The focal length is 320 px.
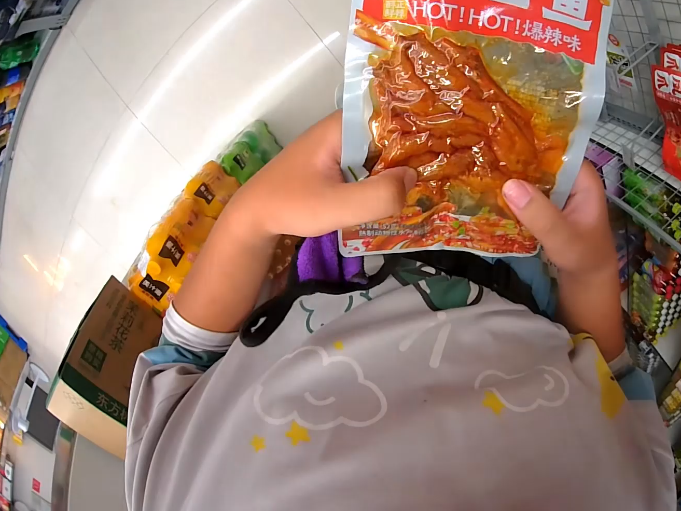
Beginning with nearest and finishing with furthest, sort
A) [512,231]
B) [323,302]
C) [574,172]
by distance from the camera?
[574,172], [512,231], [323,302]

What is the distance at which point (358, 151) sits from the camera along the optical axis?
0.576ft

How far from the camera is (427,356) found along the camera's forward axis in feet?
0.720

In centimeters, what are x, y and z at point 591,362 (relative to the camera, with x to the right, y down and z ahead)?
(21.4, 10.0, 20.4)

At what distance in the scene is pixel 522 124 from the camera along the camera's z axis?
0.143m

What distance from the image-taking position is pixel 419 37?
0.445 ft

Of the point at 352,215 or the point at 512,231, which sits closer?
the point at 352,215

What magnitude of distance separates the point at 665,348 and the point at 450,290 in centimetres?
183.4

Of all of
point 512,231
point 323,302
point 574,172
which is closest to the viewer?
point 574,172

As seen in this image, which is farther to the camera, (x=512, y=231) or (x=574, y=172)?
(x=512, y=231)

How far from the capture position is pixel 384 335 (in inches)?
8.80

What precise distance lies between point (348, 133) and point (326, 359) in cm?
14.2

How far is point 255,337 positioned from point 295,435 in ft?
0.219

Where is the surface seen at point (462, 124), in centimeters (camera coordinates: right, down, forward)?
(6.3, -7.1, 15.1)

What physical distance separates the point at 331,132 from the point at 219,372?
0.207 metres

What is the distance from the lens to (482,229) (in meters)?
0.193

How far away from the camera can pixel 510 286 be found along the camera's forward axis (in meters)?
0.261

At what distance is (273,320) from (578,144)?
20.8cm

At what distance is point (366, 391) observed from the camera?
0.200m

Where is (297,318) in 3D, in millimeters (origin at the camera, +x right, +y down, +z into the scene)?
(-38, 54, 270)

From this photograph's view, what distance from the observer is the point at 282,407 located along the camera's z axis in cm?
18.9

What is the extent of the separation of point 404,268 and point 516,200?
4.84 inches
